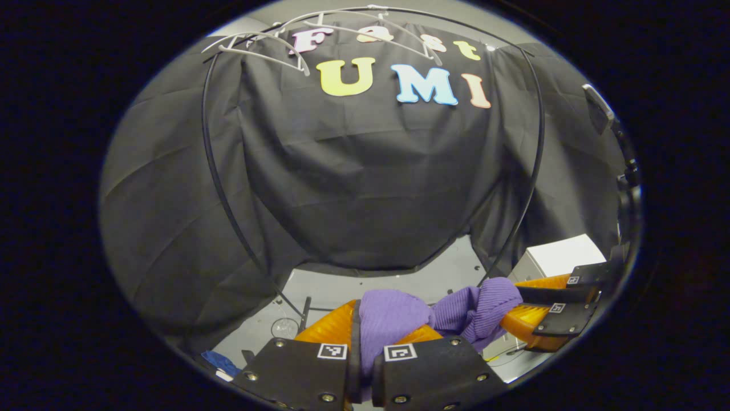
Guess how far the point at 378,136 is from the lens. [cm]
Roughly 56.8cm.
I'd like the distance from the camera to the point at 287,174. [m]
The depth is 0.619m.
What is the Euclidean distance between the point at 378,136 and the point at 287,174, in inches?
Close to 14.3in.
